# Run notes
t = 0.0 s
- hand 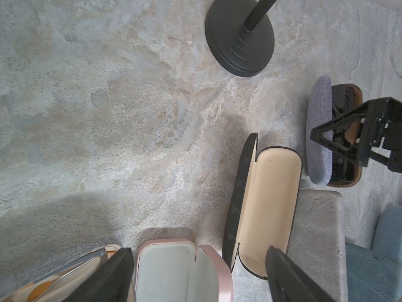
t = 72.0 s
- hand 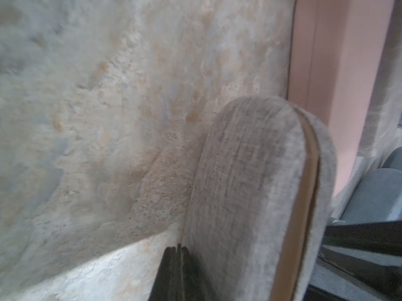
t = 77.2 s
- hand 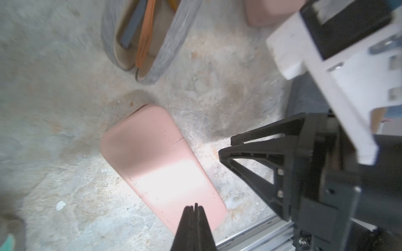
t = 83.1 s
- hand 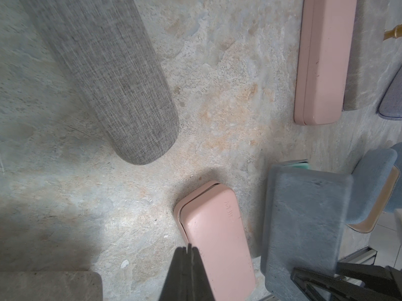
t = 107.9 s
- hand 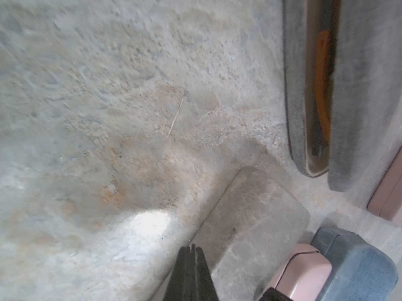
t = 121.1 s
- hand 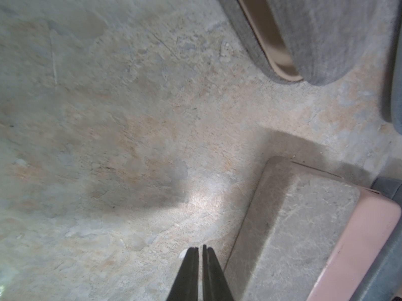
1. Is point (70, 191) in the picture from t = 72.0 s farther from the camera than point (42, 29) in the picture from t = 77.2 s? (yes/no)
No.
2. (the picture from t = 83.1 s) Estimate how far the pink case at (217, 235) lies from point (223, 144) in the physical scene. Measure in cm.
9.6
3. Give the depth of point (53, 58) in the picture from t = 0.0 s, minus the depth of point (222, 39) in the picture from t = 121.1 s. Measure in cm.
8.0
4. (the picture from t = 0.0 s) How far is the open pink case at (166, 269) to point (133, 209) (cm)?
7.7
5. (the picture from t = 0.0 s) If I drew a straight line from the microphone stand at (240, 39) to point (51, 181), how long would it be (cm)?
28.1
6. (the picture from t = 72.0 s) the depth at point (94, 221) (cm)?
7.5
